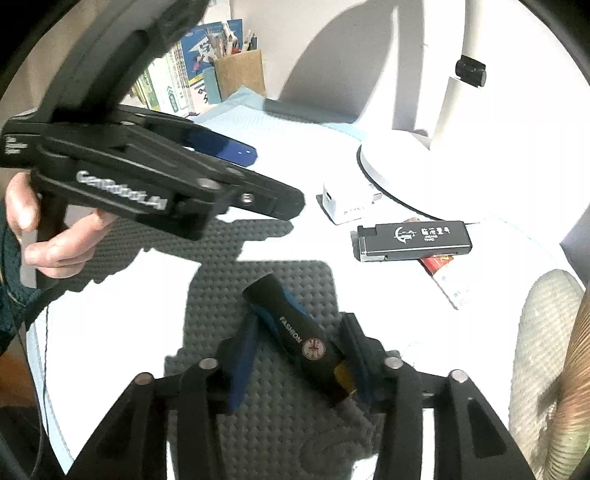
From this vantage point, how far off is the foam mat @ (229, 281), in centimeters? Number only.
14.6

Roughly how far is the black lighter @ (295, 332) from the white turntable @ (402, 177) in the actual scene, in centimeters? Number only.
16.0

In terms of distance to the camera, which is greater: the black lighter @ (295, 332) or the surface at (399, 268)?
surface at (399, 268)

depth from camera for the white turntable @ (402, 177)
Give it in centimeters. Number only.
17.8

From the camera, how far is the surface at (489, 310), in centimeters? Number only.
12.0

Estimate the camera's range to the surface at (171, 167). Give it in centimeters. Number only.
6.6

